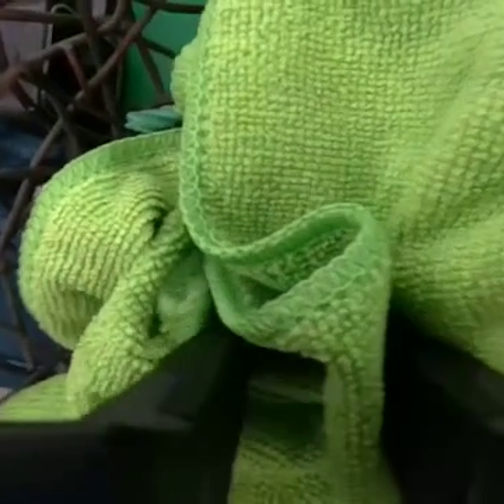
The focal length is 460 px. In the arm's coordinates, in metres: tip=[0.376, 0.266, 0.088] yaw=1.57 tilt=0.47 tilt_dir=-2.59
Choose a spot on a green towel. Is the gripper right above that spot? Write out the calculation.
Green towel: at (300, 300)
Where the gripper would land: (306, 328)
Error right in the image: about 0.005 m
Error up in the image: about 0.009 m
Image right, in the arm's axes = (cos(yaw), sin(yaw)) = (cos(1.57), sin(1.57)) = (0.001, 1.000)
Image up, in the arm's axes = (-sin(yaw), cos(yaw)) = (-1.000, 0.001)
Move = error right * image right + error up * image up = 0.005 * (0.001, 1.000) + 0.009 * (-1.000, 0.001) = (-0.009, 0.005) m
Target = tip + move = (0.376, 0.266) + (-0.009, 0.005) = (0.367, 0.271) m
Length of the move = sqrt((-0.009)^2 + 0.005^2) = 0.010 m
Lined up (within 0.02 m)? 0.010 < 0.02, so yes
